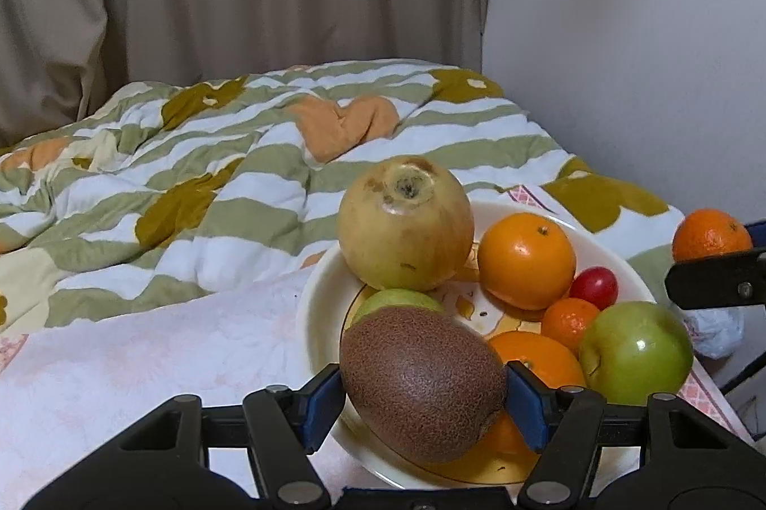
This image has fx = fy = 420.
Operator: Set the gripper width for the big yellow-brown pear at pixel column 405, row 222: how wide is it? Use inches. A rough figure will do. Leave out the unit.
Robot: 3
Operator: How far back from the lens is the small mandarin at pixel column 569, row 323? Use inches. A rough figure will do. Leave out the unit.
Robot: 8
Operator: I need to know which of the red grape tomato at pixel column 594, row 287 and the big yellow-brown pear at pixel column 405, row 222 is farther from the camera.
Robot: red grape tomato
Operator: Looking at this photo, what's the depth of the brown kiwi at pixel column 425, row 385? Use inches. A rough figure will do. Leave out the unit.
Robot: 5
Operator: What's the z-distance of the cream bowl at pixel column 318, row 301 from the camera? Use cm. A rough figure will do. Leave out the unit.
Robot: 22
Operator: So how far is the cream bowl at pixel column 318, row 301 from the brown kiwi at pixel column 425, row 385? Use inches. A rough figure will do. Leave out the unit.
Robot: 4
